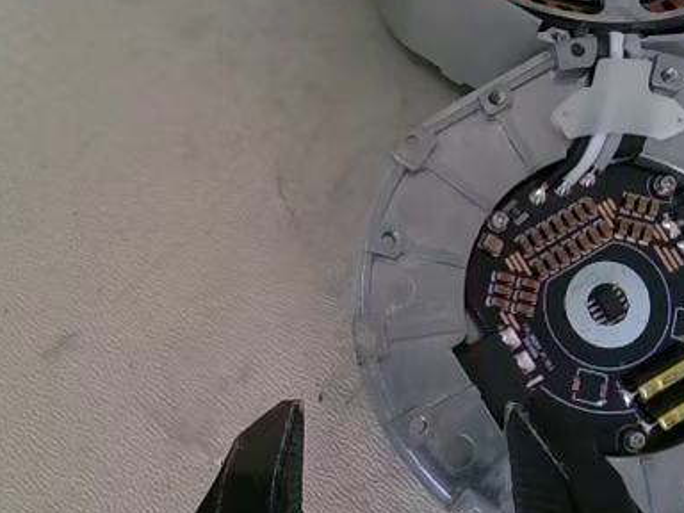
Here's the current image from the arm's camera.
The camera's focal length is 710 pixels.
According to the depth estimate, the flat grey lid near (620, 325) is 0.132 metres from the camera.
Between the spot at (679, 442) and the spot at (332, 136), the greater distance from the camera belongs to the spot at (332, 136).
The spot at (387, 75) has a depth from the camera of 0.169 metres.
